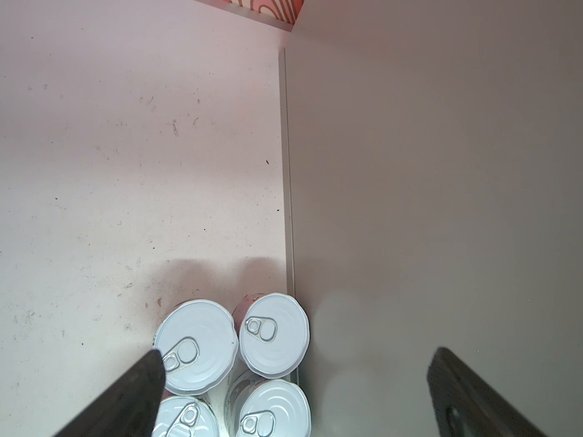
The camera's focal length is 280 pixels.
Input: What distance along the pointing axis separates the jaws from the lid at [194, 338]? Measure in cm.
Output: The gripper's remaining advance to be level with the lid at [194, 338] is 11.9 cm.
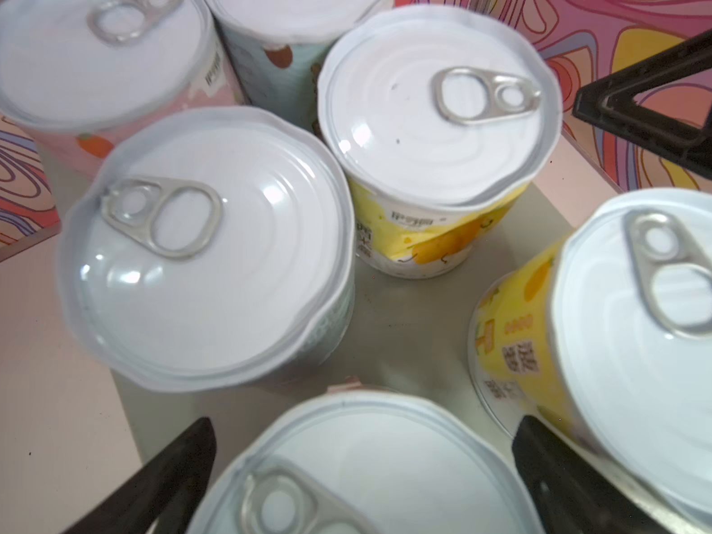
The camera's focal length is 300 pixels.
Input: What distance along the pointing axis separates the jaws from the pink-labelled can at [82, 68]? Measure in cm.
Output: The gripper's remaining advance to be level with the pink-labelled can at [82, 68] is 5.4 cm.
